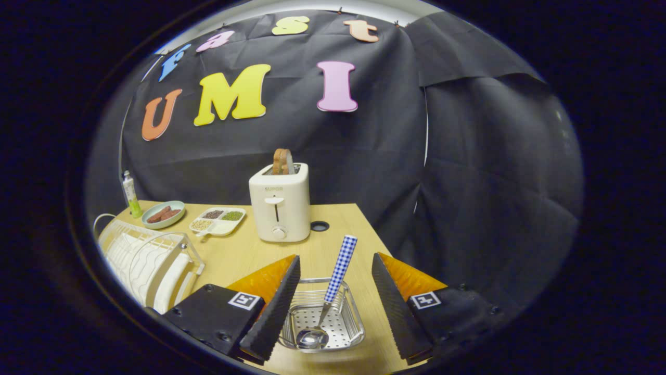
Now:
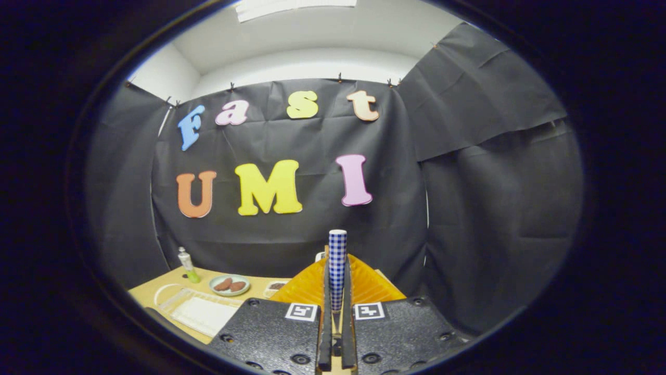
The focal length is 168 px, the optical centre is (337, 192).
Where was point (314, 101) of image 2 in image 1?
[305, 22]
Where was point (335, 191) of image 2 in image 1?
[311, 95]
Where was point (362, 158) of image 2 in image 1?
[351, 66]
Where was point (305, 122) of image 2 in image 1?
[290, 36]
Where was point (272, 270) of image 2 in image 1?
[217, 194]
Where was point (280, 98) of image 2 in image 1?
[268, 23]
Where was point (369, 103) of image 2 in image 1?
[369, 30]
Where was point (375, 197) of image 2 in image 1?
[362, 107]
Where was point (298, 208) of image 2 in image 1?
[261, 112]
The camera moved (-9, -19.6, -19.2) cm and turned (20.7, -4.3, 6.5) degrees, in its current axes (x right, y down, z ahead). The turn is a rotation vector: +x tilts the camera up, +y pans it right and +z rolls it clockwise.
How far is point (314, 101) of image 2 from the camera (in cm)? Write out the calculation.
In image 1: (305, 22)
Lens distortion: too large to triangulate
Depth ≈ 91.5 cm
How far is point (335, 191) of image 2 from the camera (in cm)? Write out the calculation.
In image 1: (311, 95)
Lens distortion: too large to triangulate
Depth ≈ 88.2 cm
